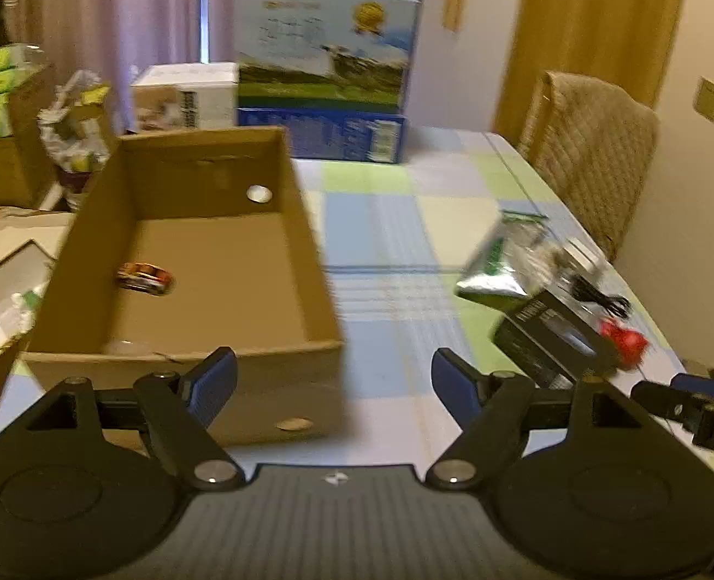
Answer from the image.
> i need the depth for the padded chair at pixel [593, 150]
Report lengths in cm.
Roughly 85.3 cm.
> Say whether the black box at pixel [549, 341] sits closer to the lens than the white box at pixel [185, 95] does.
Yep.
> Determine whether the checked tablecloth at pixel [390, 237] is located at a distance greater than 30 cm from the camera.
Yep.
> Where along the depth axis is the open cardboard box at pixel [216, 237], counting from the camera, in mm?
Roughly 495 mm.
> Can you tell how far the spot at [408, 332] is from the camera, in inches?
Roughly 16.9 in.
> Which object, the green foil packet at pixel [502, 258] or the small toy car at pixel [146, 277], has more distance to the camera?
The green foil packet.
